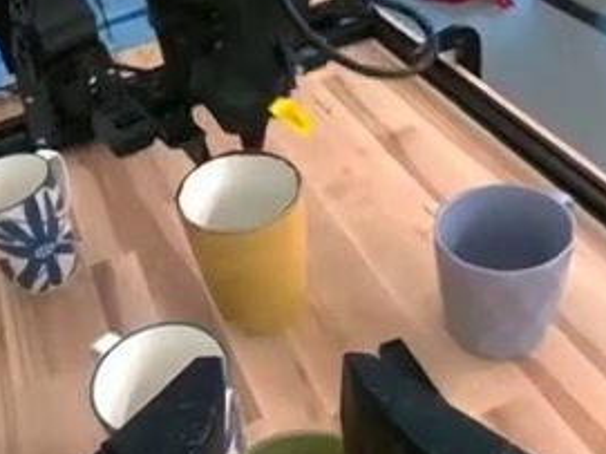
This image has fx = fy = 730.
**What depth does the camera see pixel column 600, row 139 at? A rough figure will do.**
around 2.15 metres

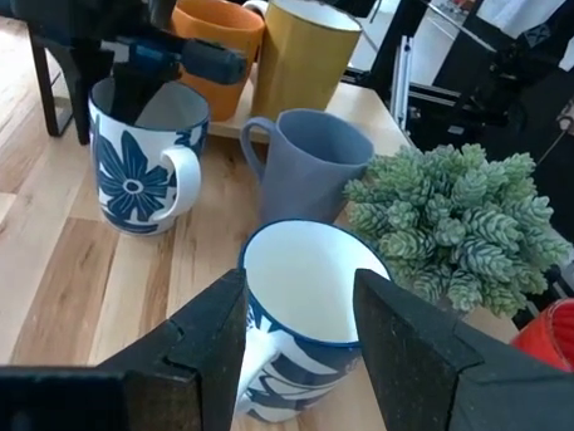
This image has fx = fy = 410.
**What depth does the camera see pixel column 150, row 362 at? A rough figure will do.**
around 0.06 metres

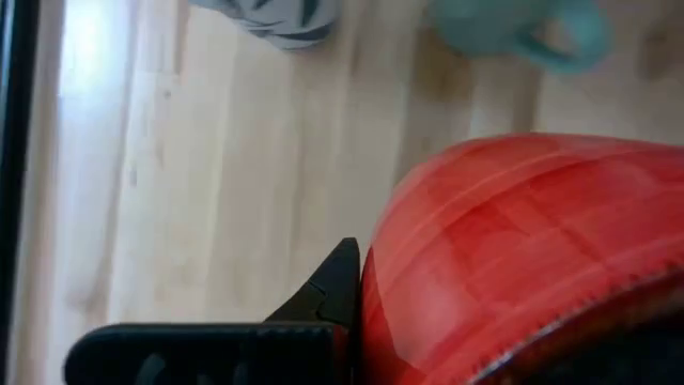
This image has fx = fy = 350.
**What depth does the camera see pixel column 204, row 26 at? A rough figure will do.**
around 0.27 metres

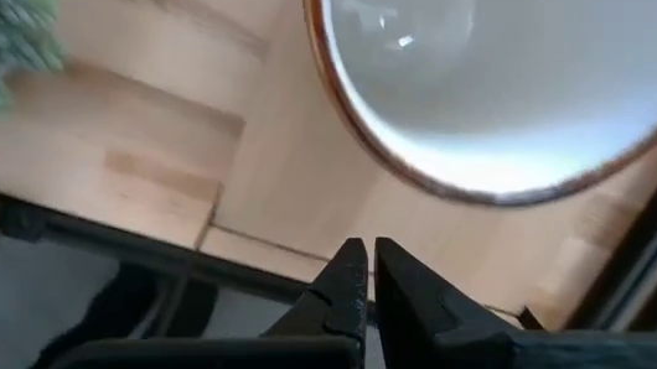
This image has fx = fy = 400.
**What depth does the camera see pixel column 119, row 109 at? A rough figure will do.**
around 0.23 metres

